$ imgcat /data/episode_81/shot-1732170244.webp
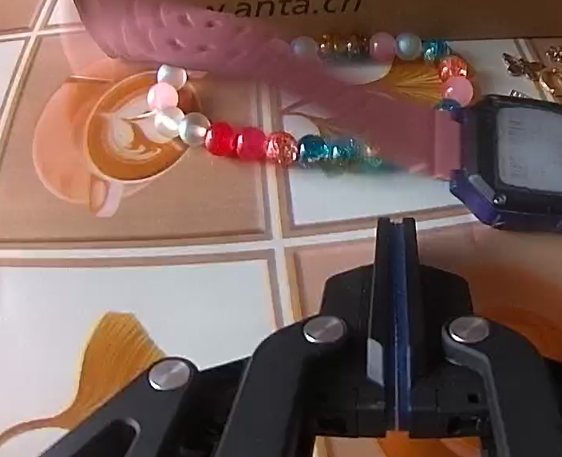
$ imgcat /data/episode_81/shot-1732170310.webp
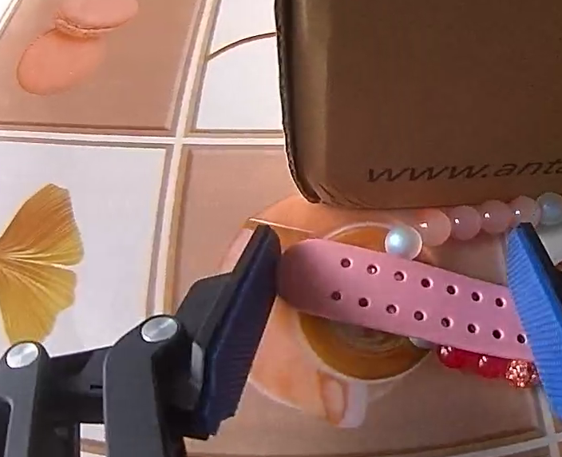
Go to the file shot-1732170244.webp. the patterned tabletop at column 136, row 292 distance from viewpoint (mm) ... 131
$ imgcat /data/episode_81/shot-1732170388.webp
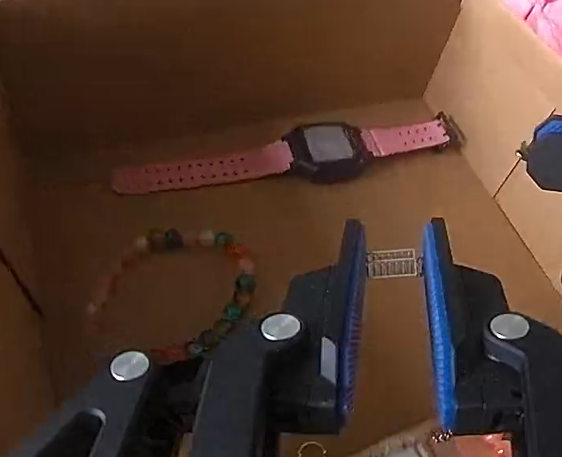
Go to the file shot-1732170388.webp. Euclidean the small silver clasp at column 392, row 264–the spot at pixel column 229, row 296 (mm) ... 139
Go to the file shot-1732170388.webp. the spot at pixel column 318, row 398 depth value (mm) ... 73
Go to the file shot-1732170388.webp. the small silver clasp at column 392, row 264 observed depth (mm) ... 133
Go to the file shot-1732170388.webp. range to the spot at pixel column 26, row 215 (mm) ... 249
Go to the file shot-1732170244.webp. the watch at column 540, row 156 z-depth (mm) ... 124
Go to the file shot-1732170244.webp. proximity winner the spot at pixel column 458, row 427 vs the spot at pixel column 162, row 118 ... spot at pixel column 458, row 427
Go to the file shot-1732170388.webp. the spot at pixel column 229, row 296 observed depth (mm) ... 257
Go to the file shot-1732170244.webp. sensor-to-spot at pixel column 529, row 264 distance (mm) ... 126
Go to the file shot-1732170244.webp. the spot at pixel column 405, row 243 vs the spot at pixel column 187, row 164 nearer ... spot at pixel column 405, row 243
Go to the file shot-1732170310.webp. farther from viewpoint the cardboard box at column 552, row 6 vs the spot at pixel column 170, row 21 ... spot at pixel column 170, row 21
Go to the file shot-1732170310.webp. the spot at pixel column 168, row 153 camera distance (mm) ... 153
